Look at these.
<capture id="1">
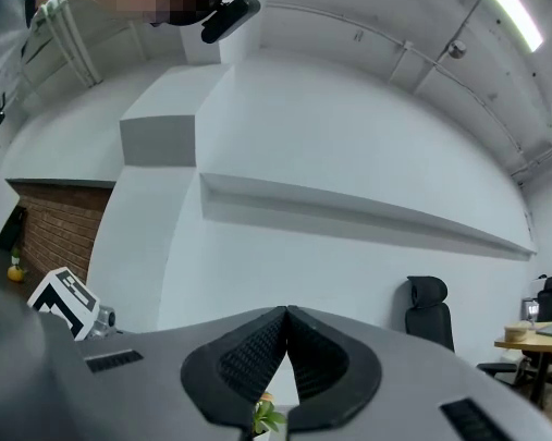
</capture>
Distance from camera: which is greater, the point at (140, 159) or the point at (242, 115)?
point at (242, 115)

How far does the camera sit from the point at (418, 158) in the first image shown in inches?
33.2

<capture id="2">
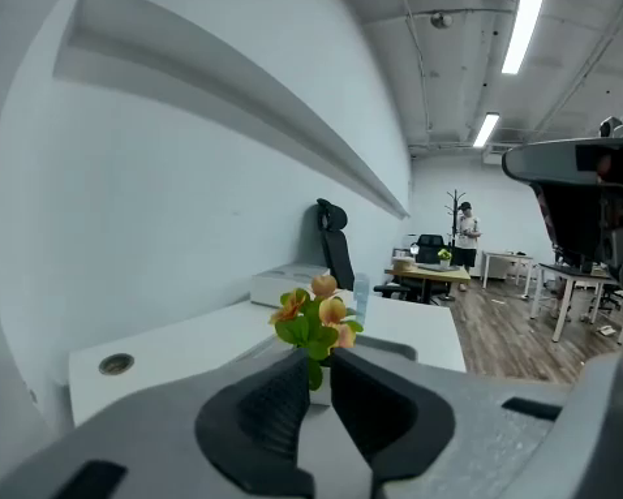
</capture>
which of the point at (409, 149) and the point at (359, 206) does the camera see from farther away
point at (409, 149)

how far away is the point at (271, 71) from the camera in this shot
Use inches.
19.7

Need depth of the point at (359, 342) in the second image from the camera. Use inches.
14.2

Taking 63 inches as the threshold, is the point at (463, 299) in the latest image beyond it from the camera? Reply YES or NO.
YES

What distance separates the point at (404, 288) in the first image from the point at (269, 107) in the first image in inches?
49.8

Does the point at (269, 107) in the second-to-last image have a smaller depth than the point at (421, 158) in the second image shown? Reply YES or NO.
YES

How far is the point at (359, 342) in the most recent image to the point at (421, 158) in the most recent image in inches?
226.5

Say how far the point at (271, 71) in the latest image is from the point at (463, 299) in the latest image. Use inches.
151.1

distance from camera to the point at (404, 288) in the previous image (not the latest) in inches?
28.0

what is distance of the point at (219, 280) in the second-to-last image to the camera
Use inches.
26.2

